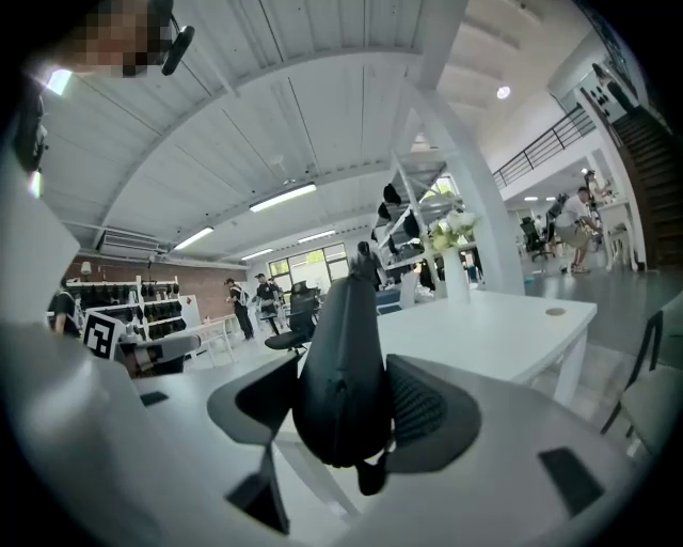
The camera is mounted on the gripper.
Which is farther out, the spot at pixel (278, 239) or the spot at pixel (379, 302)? spot at pixel (278, 239)
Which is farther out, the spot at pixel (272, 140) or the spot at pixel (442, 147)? spot at pixel (272, 140)
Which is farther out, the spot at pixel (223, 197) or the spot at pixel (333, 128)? spot at pixel (223, 197)
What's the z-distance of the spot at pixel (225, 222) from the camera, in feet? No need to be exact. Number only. 9
